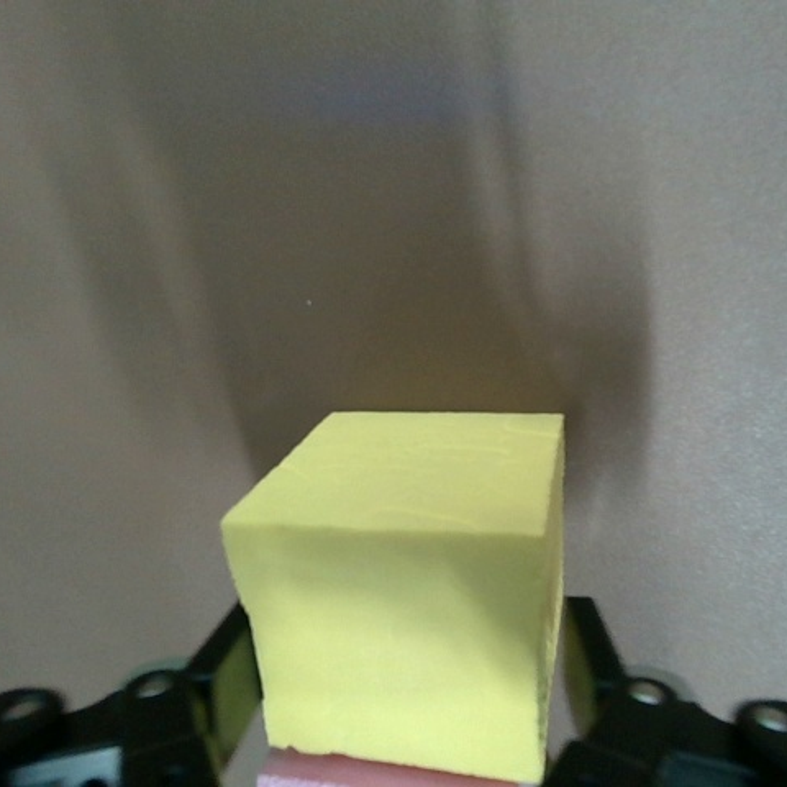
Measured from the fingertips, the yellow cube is 52 millimeters away.
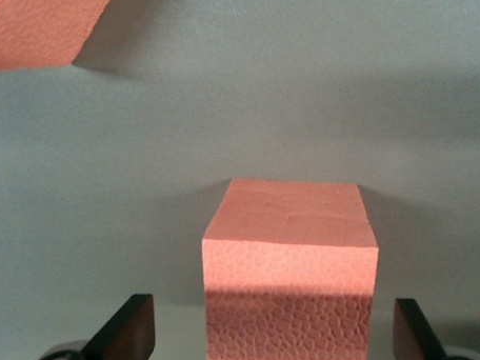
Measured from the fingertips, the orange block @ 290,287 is 34 millimeters away.
